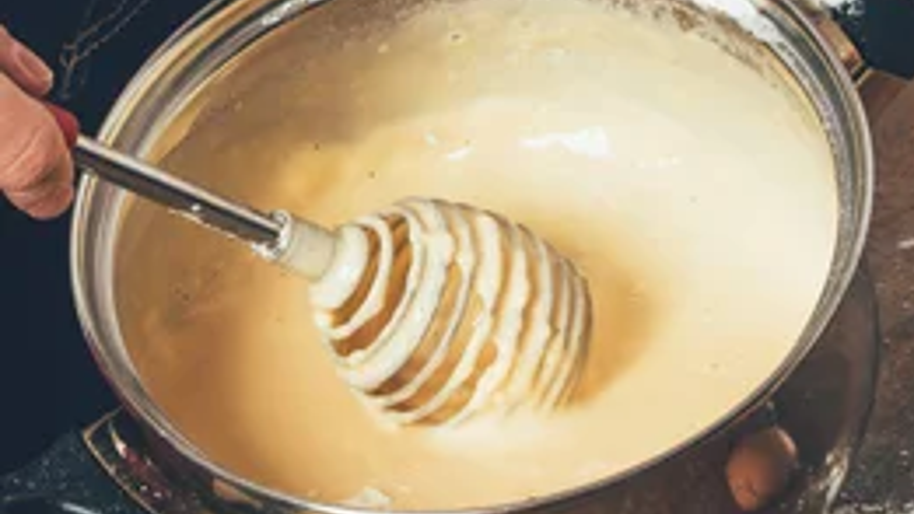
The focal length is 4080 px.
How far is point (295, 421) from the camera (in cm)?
104.9
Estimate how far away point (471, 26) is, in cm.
113.7
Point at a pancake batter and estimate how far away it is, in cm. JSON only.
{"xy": [513, 145], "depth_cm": 114.5}
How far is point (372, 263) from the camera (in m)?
1.024
